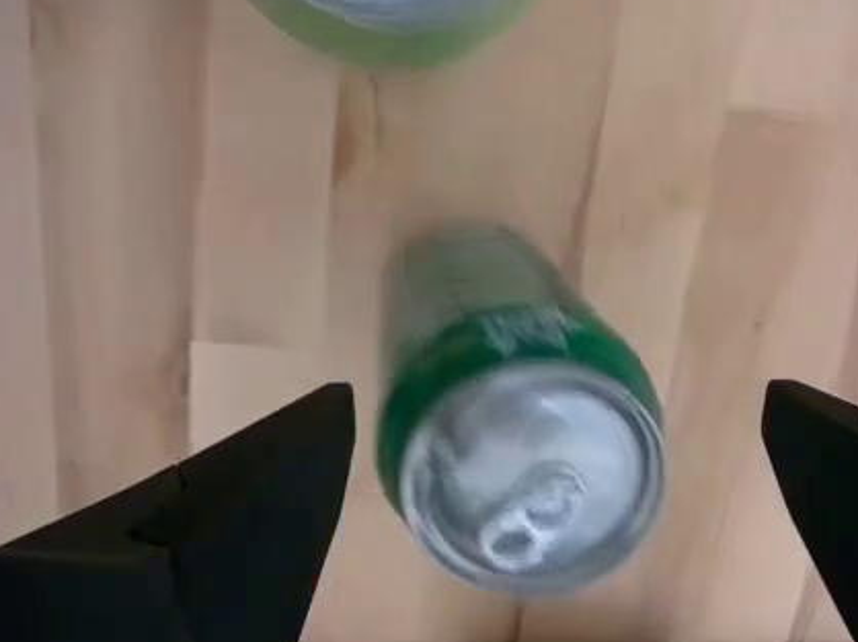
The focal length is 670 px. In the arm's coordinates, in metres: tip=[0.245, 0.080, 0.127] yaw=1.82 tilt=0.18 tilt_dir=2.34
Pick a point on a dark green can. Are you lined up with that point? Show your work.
Dark green can: at (520, 429)
Going straight down, the gripper lands at: (548, 372)
Gap right in the image ≈ -0.006 m
Gap up in the image ≈ -0.011 m
Image right, in the arm's axes = (cos(yaw), sin(yaw)) = (cos(1.82), sin(1.82)) = (-0.247, 0.969)
Image up, in the arm's axes = (-sin(yaw), cos(yaw)) = (-0.969, -0.247)
Move = gap right · image right + gap up · image up = -0.006 · (-0.247, 0.969) + (-0.011) · (-0.969, -0.247) = (0.012, -0.003) m
New position = tip + move = (0.245, 0.080) + (0.012, -0.003) = (0.257, 0.077) m
Distance to move = √(0.012² + (-0.003)²) = 0.012 m
Lined up (within 0.02 m)? 0.012 < 0.02, so yes
